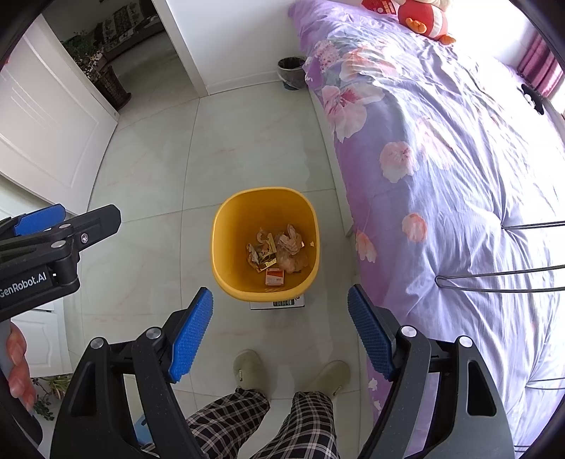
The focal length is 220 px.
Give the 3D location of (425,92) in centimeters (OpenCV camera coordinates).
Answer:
(33.8, -33.3, 35.0)

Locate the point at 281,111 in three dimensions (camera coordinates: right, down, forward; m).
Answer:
(-0.005, -0.622, 0.991)

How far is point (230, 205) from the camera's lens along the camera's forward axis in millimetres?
452

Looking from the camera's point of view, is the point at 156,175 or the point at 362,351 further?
the point at 156,175

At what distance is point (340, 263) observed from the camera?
75.9cm

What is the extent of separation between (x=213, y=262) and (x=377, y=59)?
0.630 meters

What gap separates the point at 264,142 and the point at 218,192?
0.314m

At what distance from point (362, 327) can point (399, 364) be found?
1.41 inches

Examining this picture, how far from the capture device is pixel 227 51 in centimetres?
82.9

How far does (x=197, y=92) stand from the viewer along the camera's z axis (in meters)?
1.064

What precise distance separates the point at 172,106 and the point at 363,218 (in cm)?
140.2

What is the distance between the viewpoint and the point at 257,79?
1.056m

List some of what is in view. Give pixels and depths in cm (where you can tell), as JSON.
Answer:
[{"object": "purple floral quilt", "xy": [459, 159], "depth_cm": 30.4}, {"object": "yellow bin", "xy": [226, 226], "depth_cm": 47.8}, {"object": "small orange box", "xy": [274, 276], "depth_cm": 59.3}, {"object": "flat white box", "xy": [278, 305]}]

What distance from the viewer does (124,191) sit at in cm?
96.1

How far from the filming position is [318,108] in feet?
2.951

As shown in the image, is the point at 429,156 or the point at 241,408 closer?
the point at 429,156

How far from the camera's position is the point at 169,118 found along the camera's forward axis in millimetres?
1083
